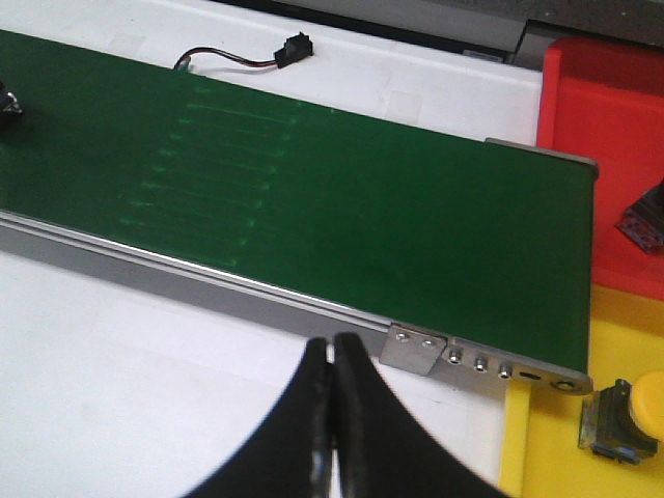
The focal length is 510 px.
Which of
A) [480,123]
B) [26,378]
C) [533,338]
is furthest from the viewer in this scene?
[480,123]

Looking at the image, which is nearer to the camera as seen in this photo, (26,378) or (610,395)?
(610,395)

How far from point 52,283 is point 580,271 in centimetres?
36.0

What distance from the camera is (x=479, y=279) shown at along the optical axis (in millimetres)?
309

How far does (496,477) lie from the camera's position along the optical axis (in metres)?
0.317

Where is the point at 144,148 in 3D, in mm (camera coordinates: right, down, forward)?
(-126, -60, 352)

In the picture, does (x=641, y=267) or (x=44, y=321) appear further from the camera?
(x=641, y=267)

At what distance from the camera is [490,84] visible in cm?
48.7

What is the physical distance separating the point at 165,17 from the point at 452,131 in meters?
0.316

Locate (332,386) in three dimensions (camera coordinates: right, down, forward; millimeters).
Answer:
(1, 27, 91)

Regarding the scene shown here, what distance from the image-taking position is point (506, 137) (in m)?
0.455

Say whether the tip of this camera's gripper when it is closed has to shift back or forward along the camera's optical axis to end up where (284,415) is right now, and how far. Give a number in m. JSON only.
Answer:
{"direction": "back", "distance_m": 0.036}

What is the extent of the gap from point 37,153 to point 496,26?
16.00 inches

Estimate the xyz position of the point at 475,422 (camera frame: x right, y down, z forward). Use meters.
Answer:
(0.095, 0.120, 0.334)

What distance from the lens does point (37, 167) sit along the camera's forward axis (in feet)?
1.121

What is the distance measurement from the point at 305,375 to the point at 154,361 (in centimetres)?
28.5

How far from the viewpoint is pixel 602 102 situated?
48.0 cm

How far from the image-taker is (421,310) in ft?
0.975

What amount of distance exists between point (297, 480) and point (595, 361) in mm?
349

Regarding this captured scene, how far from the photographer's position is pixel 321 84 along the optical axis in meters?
0.485

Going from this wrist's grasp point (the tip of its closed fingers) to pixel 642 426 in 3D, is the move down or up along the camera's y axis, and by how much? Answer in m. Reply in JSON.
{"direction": "down", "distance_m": 0.065}

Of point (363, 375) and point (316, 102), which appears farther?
point (316, 102)

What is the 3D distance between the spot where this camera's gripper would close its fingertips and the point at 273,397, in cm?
23.7

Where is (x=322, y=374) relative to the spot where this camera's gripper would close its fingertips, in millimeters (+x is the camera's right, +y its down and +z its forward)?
(-4, -7, -23)

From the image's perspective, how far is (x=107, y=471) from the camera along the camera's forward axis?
1.024 ft

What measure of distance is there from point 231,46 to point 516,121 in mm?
283

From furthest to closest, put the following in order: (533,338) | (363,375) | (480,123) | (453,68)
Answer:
(453,68) → (480,123) → (533,338) → (363,375)
